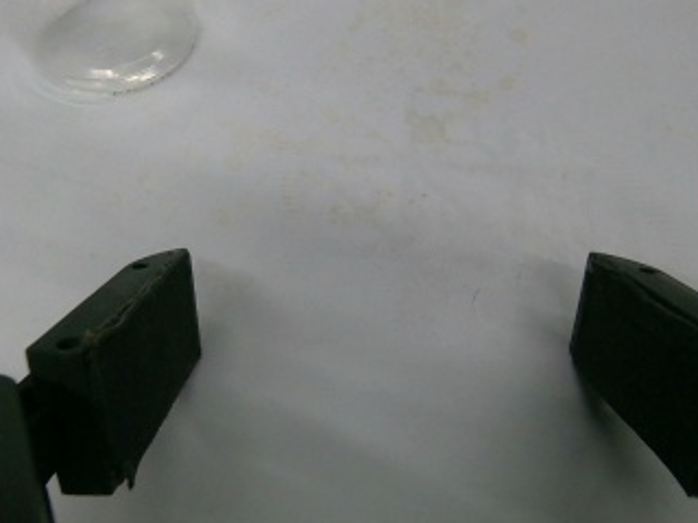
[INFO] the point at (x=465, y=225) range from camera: 11.8 cm.
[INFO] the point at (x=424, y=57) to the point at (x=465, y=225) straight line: 6.0 cm.
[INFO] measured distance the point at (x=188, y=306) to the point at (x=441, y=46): 11.3 cm.
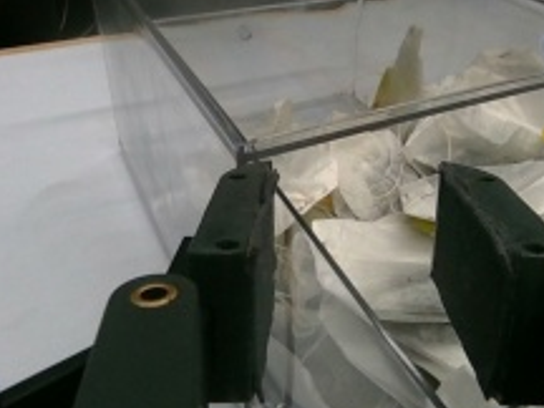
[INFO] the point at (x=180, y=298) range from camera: 6.7 cm.
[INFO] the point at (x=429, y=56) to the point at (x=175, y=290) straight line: 23.6 cm.
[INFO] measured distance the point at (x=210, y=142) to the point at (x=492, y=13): 16.5 cm.
